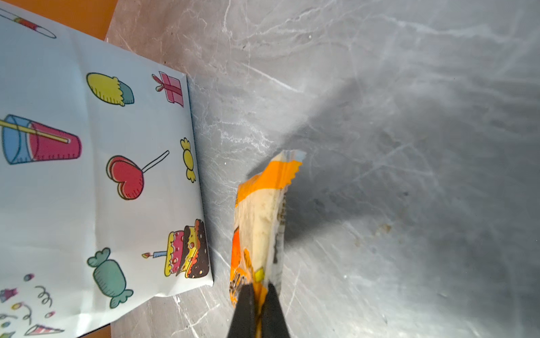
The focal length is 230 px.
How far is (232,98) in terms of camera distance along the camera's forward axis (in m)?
0.194

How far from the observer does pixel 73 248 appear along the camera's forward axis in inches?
4.77

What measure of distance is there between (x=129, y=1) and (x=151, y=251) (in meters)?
0.427

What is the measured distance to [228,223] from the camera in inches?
7.97

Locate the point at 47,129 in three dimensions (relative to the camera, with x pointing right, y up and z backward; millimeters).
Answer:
(-121, 20, -118)

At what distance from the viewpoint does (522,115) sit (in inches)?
3.41

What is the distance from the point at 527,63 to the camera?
85 mm

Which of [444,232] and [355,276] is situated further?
[355,276]

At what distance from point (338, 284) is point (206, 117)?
0.176 metres

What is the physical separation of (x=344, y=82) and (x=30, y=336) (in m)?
0.209

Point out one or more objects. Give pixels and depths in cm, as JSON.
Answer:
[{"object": "orange packet", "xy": [259, 222], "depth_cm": 9.4}]

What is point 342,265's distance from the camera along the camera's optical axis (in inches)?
5.22

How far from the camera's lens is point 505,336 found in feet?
0.299

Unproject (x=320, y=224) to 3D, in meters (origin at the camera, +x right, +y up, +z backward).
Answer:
(0.030, -0.032, -0.141)

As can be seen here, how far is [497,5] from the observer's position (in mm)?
90

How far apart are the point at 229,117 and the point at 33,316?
166 mm

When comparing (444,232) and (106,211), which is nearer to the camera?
(444,232)
